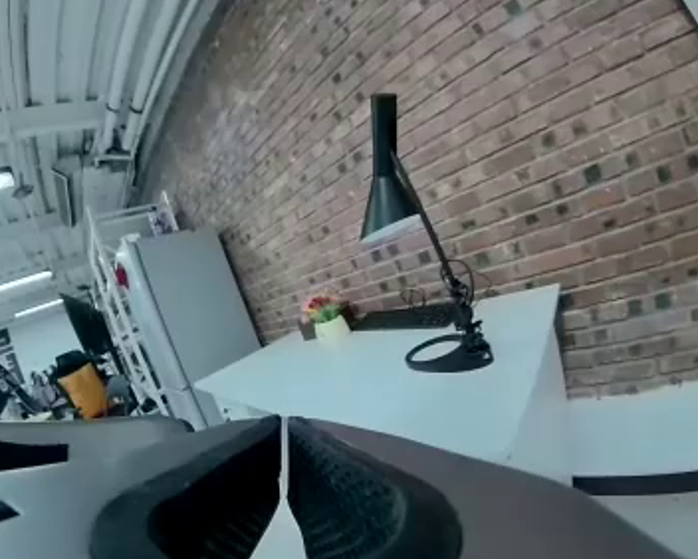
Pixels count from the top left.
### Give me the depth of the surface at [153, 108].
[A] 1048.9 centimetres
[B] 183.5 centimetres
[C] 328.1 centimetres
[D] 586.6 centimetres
B

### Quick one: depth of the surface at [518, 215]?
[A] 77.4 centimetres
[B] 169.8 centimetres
A

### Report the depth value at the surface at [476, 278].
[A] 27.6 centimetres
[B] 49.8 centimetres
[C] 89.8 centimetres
C

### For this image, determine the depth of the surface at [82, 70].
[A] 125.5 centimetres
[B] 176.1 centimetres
A

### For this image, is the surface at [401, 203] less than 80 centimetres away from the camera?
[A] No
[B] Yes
B

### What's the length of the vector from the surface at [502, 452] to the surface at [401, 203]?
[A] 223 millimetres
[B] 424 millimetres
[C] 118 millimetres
B

